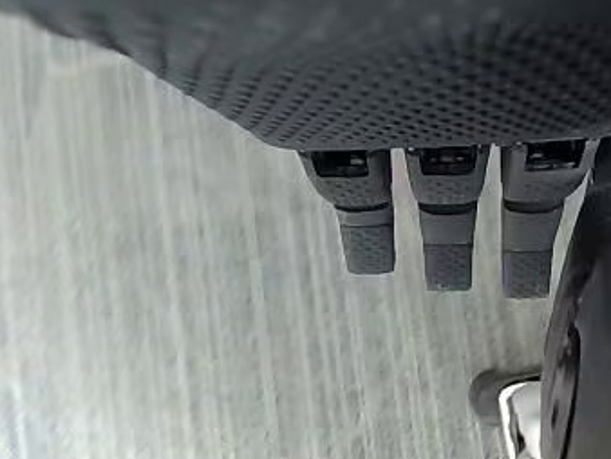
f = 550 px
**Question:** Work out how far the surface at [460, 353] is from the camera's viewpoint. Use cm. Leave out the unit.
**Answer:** 56.0

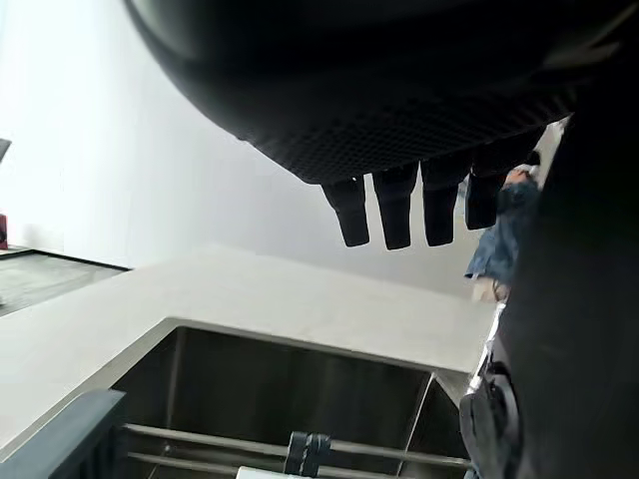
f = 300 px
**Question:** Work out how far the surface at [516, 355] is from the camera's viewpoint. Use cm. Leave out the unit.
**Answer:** 7.4

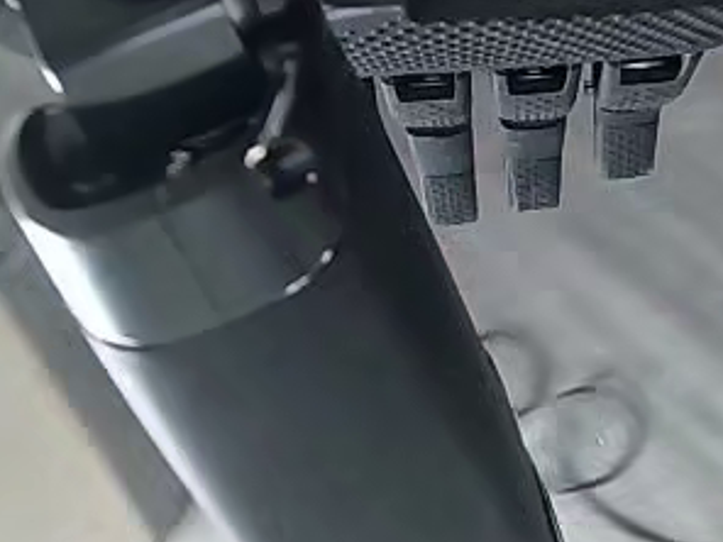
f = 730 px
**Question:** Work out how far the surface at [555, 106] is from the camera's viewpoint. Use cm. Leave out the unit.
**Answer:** 14.1

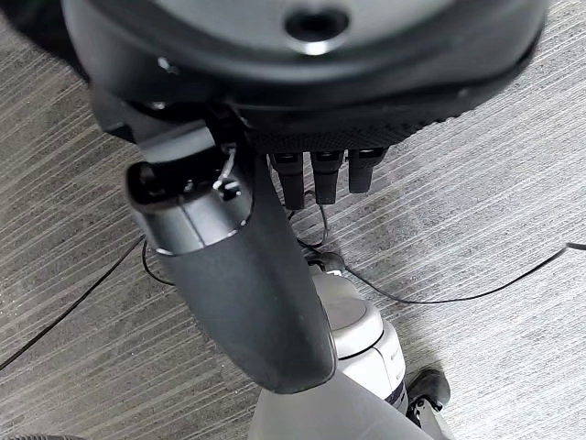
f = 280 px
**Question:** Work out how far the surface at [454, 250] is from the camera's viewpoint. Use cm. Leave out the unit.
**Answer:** 53.5

